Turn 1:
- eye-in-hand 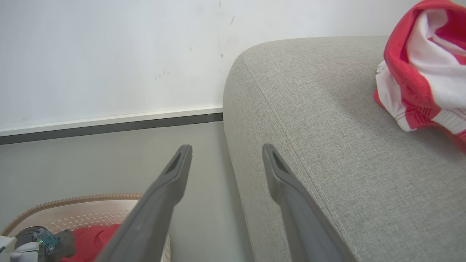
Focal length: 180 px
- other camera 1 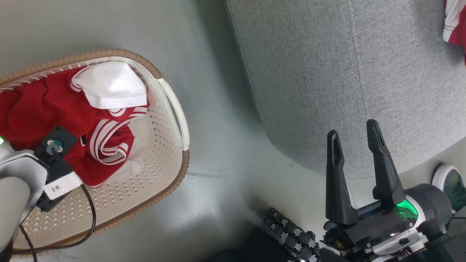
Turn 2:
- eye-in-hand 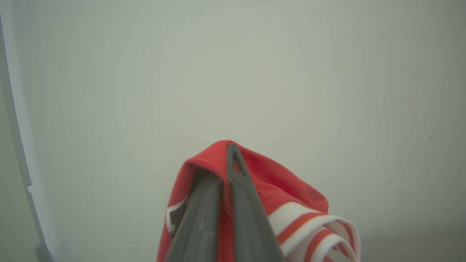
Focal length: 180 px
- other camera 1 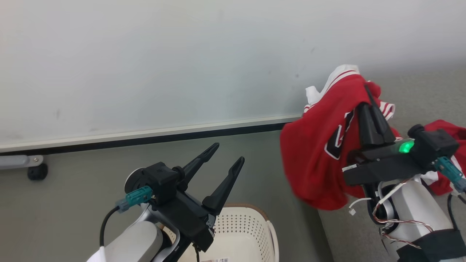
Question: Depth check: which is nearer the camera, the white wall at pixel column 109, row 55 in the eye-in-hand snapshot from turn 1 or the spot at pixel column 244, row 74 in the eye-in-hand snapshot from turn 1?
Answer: That's the spot at pixel column 244, row 74 in the eye-in-hand snapshot from turn 1.

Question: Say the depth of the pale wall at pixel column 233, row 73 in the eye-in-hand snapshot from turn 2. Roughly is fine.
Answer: Looks like 19 inches.

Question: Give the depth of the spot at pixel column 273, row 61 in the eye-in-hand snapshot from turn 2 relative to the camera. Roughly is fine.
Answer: Around 19 inches.

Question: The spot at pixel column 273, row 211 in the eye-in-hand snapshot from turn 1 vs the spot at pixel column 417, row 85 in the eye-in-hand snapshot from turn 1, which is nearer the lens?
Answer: The nearer one is the spot at pixel column 417, row 85 in the eye-in-hand snapshot from turn 1.

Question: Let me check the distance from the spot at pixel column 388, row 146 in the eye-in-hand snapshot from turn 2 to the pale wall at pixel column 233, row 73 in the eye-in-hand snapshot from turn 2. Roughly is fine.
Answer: ~19 inches

